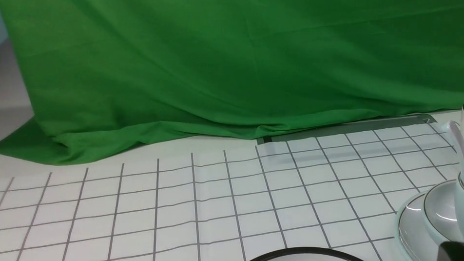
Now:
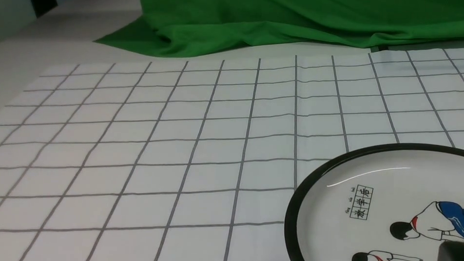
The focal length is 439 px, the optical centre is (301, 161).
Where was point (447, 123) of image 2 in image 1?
[321, 216]
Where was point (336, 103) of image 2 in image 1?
[231, 203]
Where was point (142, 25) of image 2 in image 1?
[35, 129]
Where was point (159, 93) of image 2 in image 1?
[64, 210]
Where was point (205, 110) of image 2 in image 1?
[112, 226]
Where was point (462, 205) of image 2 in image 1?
out of view
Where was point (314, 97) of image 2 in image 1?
[211, 199]
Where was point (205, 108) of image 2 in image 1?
[111, 223]
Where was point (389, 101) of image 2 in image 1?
[275, 197]
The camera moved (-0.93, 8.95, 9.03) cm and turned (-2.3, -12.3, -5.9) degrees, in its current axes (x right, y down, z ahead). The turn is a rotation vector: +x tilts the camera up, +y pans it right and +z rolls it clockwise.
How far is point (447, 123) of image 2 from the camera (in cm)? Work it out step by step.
Match in image 1: (321, 216)
Lens distortion: small
Corrected for the turn = (321, 216) rotated by (2.3, 12.3, 5.9) degrees = (412, 206)
Disparity in y = 206 - 123 = 83 px
Pixels from centre = 206 - 161 = 45 px
Depth = (focal length × move down - pixels from centre × move ahead) / disparity = (439 × 8.95 - 45 × 9.03) / 83 = (3929.05 - 406.35) / 83 = 3522.7 / 83 = 42.4 cm
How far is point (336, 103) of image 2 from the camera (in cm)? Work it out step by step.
Match in image 1: (231, 203)
Lens distortion: small
Corrected for the turn = (231, 203) rotated by (2.3, 12.3, 5.9) degrees = (323, 182)
Disparity in y = 182 - 103 = 79 px
Pixels from centre = 182 - 161 = 21 px
Depth = (focal length × move down - pixels from centre × move ahead) / disparity = (439 × 8.95 - 21 × 9.03) / 79 = (3929.05 - 189.63) / 79 = 3739.42 / 79 = 47.3 cm
